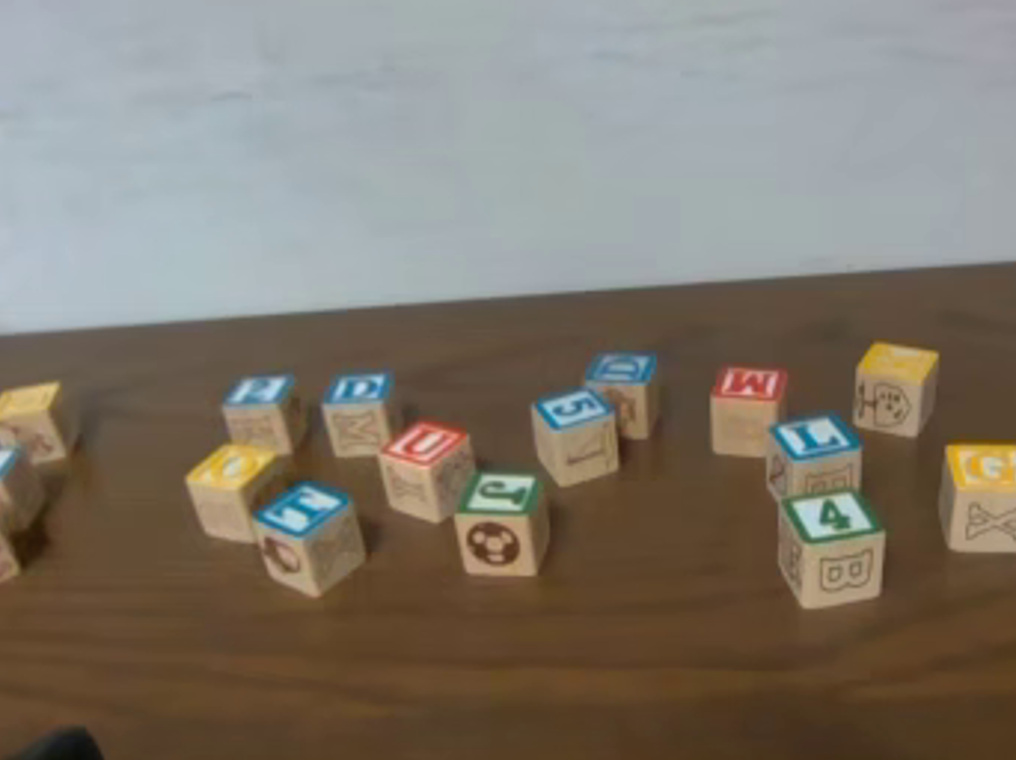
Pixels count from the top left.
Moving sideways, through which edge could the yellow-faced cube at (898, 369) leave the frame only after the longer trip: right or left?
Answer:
Left.
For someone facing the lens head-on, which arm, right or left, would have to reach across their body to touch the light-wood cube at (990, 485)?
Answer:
Right.
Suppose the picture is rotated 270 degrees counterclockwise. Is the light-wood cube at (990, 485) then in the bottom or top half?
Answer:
Bottom.
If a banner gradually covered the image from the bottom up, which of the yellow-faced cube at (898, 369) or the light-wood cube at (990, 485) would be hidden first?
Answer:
The light-wood cube.
